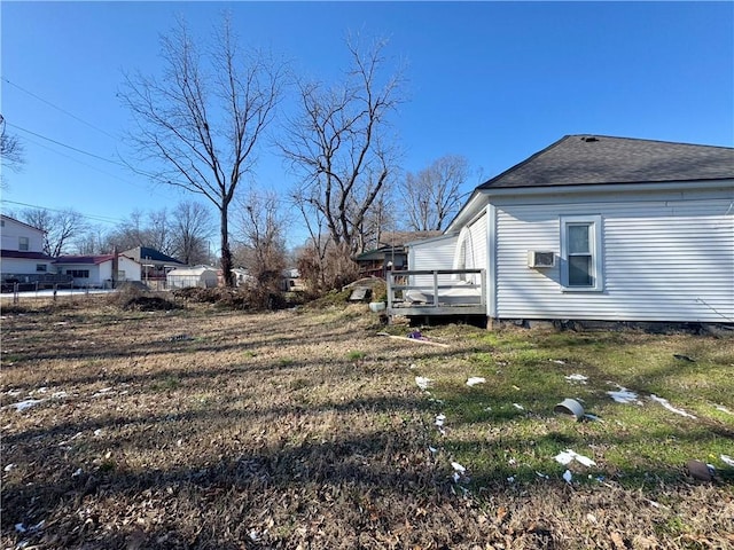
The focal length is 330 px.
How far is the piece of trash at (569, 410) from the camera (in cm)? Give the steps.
Endpoints: (555, 405), (585, 416)
Real size ≈ 30.5 cm
Size in pixels = √((585 − 555)² + (416 − 405)²) = 32 px
Distance from the camera = focal length × real size / size in pixels = 330 × 30.5 / 32 = 314.5 cm
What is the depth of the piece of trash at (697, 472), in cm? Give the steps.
Endpoints: (686, 467), (713, 473)
Real size ≈ 18.8 cm
Size in pixels = √((713 − 686)² + (473 − 467)²) = 28 px
Distance from the camera = focal length × real size / size in pixels = 330 × 18.8 / 28 = 221.6 cm
